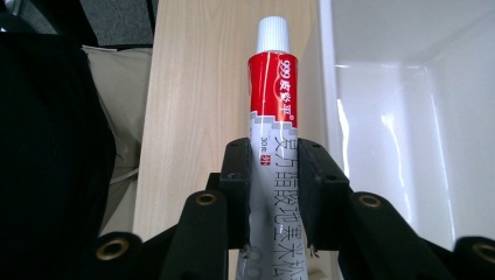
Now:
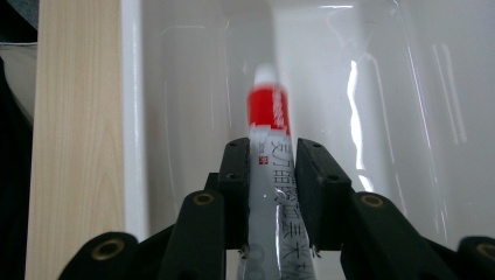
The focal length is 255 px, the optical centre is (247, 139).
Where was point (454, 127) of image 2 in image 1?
[462, 160]
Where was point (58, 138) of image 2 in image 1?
[165, 134]
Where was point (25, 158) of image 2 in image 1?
[104, 147]
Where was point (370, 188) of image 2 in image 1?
[402, 197]
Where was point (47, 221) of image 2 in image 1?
[151, 200]
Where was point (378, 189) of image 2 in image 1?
[408, 199]
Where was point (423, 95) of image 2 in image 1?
[441, 135]
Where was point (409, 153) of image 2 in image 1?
[430, 175]
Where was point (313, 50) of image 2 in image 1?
[366, 94]
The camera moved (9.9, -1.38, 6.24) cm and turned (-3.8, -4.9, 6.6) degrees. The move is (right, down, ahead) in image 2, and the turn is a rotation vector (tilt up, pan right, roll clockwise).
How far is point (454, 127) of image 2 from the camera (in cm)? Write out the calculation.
In image 1: (462, 160)
Lens distortion: small
Without the rotation = (462, 160) rotated by (3.8, 4.9, -6.6) degrees = (502, 116)
Parallax in x = 502 - 454 = 48 px
Pixels from centre = 502 - 247 = 255 px
Depth = (focal length * move right - pixels from centre * move ahead) / parallax = (255 * 9.9 - 255 * 6.24) / 48 = (2524.5 - 1591.2) / 48 = 933.3 / 48 = 19.4 cm
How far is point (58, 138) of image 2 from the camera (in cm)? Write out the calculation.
In image 1: (165, 134)
Lens distortion: small
Without the rotation = (165, 134) rotated by (3.8, 4.9, -6.6) degrees = (187, 125)
Parallax in x = 187 - 58 = 129 px
Pixels from centre = 187 - 247 = -60 px
Depth = (focal length * move right - pixels from centre * move ahead) / parallax = (255 * 9.9 - (-60) * 6.24) / 129 = (2524.5 - (-374.4)) / 129 = 2898.9 / 129 = 22.5 cm
